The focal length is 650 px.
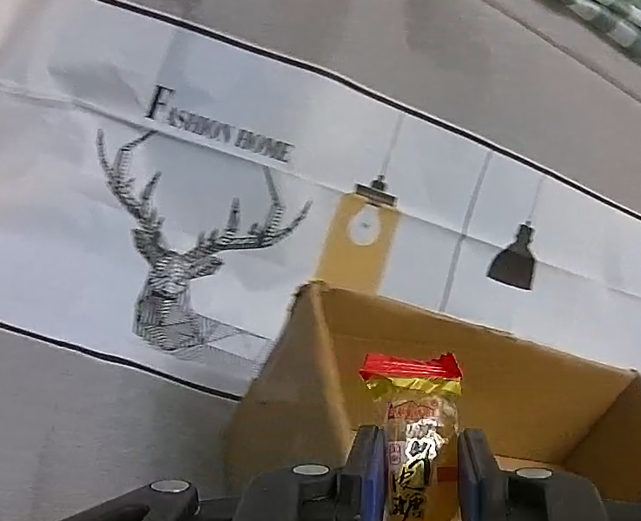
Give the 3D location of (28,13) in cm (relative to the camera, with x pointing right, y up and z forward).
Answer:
(-24.6, 20.0, 46.3)

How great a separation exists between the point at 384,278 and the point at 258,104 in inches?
7.74

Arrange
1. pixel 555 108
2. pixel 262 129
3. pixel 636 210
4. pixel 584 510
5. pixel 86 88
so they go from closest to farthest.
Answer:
pixel 584 510, pixel 86 88, pixel 262 129, pixel 555 108, pixel 636 210

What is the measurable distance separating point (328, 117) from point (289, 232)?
106 millimetres

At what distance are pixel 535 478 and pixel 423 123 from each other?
51.9 centimetres

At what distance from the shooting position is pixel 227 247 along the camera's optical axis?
0.55 metres

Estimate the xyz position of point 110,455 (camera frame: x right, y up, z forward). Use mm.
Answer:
(-127, -112, 356)

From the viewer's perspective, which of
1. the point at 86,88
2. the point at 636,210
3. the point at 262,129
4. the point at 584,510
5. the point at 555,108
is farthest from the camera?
the point at 636,210

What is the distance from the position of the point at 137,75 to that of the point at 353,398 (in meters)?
0.32

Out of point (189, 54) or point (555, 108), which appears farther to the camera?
point (555, 108)

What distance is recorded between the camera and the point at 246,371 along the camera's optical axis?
478mm

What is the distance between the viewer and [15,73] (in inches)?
18.67

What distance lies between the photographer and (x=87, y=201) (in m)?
0.51

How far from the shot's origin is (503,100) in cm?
60.4

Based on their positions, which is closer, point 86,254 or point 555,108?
point 86,254

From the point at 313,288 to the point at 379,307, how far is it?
0.05 meters

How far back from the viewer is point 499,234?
62.9 cm

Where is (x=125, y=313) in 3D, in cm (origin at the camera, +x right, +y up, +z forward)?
(-15.0, -3.8, 47.6)

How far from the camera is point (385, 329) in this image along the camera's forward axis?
1.264 feet

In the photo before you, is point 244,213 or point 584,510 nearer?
point 584,510

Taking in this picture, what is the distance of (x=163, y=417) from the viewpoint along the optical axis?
15.83 inches

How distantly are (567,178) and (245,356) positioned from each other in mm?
389

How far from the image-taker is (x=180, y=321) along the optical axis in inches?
19.57
